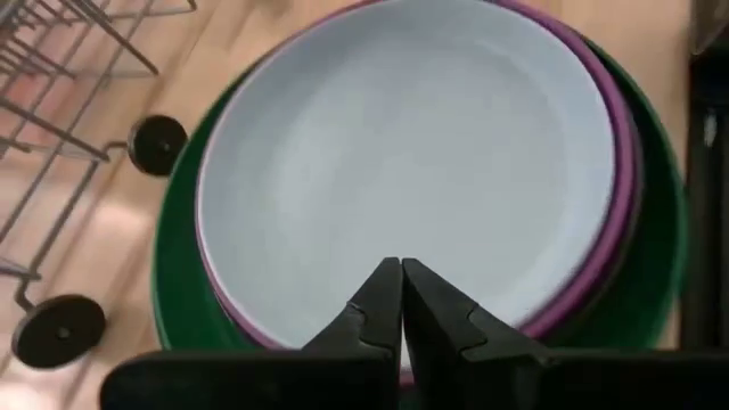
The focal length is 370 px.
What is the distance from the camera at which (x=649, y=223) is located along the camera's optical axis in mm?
147

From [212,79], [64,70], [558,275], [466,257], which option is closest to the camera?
[558,275]

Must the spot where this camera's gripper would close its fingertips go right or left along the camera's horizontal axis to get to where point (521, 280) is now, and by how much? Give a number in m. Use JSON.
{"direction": "right", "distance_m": 0.051}

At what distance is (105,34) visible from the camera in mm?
369

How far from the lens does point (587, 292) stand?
13.4 centimetres

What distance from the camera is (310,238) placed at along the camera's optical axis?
0.188 metres

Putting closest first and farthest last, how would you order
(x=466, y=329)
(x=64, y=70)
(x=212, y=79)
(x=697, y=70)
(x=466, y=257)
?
(x=466, y=329) < (x=466, y=257) < (x=697, y=70) < (x=212, y=79) < (x=64, y=70)

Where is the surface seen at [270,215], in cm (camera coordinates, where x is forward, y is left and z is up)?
(19.1, 5.0, -0.4)

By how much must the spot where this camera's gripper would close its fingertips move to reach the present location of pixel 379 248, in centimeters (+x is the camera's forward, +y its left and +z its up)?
(7.0, 0.4, -0.1)

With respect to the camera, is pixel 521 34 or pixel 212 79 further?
pixel 212 79

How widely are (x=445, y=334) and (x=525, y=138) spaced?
13.2 centimetres

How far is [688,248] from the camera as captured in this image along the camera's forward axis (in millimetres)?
168

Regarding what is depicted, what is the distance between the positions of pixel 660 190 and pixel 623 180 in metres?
0.023

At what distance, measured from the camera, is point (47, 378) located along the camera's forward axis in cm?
23.6

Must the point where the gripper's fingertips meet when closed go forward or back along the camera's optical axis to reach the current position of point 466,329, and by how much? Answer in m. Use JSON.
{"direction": "back", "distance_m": 0.045}

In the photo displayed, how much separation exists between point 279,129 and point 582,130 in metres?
0.148

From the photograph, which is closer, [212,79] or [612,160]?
[612,160]

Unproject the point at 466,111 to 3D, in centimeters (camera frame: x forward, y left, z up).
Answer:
(18.5, -5.0, 4.9)

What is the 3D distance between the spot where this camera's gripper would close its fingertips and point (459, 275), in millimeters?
60

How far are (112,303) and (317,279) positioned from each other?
0.542 feet

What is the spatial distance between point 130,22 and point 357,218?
0.351 m

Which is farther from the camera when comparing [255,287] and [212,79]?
[212,79]

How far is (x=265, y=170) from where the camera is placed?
7.81 inches

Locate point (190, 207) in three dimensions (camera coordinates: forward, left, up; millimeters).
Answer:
(212, 102, 0)

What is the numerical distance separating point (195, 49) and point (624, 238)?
13.61 inches

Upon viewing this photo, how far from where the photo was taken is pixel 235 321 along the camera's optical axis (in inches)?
6.28

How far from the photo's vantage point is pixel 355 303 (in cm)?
7.4
